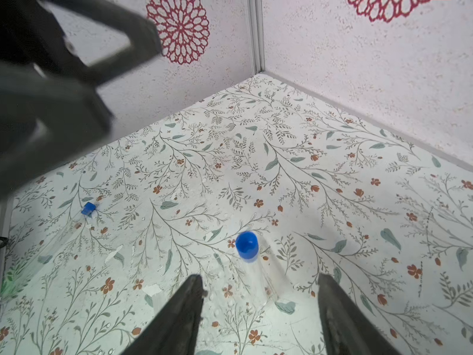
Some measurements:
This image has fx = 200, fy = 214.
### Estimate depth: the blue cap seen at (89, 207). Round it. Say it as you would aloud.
Thirty-seven centimetres

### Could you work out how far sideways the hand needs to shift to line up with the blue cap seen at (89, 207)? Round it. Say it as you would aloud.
Left: thirty-one centimetres

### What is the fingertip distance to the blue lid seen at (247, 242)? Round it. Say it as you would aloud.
Four centimetres

